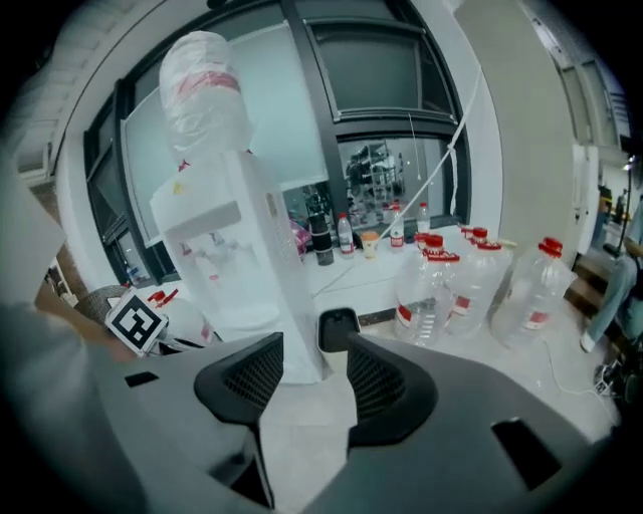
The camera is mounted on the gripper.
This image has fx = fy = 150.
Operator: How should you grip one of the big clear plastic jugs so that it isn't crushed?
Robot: Gently, by its neck or handle
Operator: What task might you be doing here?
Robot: Possibly something at the water dispenser
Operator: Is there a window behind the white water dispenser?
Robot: Yes, there is a dark-framed window behind it.
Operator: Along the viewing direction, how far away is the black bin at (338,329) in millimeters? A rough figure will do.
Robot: 676
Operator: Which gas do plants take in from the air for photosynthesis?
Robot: Carbon dioxide
